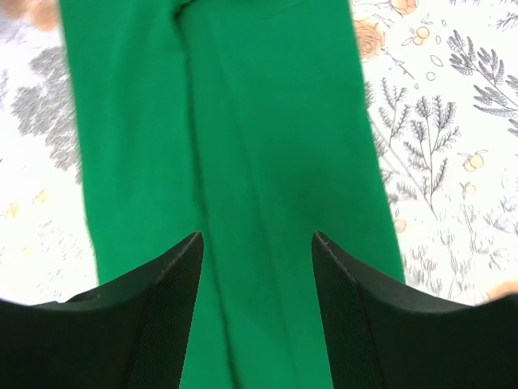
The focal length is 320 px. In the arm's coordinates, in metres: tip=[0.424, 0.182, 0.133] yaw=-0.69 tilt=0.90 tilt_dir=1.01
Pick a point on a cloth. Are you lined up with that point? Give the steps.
Cloth: at (223, 123)
Spot straight below the gripper: (278, 224)
Gap right in the picture ≈ -0.044 m
Gap up in the picture ≈ 0.080 m
Picture right, in the arm's axes = (cos(yaw), sin(yaw)) = (cos(-0.69), sin(-0.69)) = (0.771, -0.637)
Picture up, in the arm's axes = (-sin(yaw), cos(yaw)) = (0.637, 0.771)
Move = gap right × picture right + gap up × picture up = -0.044 × (0.771, -0.637) + 0.080 × (0.637, 0.771) = (0.017, 0.090) m
Goal = tip + move = (0.424, 0.182) + (0.017, 0.090) = (0.441, 0.272) m
Distance to move = √(0.017² + 0.090²) = 0.092 m
Lined up (within 0.02 m)? 0.092 ≥ 0.02, so no
